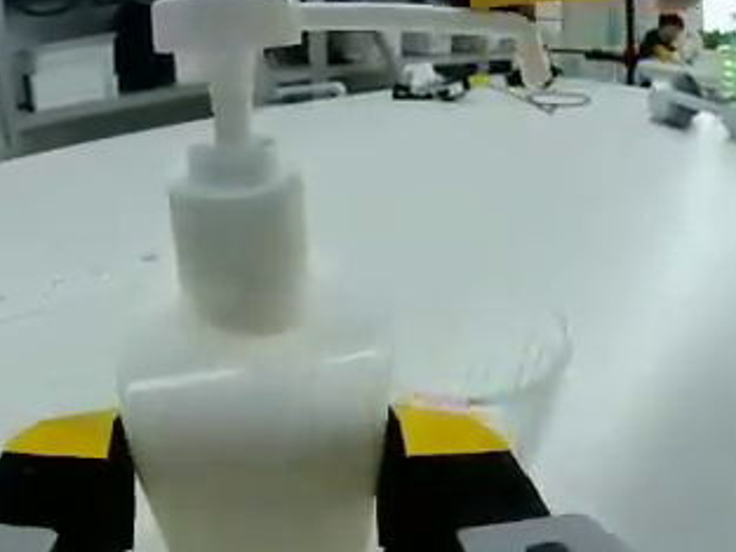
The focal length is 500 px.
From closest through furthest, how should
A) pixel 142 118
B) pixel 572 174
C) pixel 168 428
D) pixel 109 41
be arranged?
pixel 168 428, pixel 572 174, pixel 109 41, pixel 142 118

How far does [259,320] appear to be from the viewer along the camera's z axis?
0.098m

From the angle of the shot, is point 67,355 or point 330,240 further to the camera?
point 330,240

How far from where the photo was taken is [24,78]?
1689mm

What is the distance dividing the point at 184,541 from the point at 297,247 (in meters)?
0.079

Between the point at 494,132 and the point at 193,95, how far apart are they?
189.9cm

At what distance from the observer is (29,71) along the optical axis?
5.386 feet

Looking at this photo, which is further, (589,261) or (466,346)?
(589,261)

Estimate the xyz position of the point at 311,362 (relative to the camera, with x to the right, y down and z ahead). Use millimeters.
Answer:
(-11, 17, 97)

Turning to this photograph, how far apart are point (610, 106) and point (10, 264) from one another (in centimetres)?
128.8

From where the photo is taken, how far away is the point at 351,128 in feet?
2.919

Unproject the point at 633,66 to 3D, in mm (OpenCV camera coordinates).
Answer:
(1104, -752, 1660)

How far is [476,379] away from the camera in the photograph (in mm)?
281

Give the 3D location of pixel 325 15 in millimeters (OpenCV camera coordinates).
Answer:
(-8, -59, 103)

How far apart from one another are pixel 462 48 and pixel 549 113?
271.7 cm

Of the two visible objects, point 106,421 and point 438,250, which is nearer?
point 106,421

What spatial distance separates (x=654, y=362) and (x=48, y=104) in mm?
2184

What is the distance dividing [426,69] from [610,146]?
0.574 m

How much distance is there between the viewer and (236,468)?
0.306ft

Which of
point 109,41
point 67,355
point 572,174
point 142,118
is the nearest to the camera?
point 67,355

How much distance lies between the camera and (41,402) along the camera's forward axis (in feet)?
0.778

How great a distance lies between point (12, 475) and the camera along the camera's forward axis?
71mm

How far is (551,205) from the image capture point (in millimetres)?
520
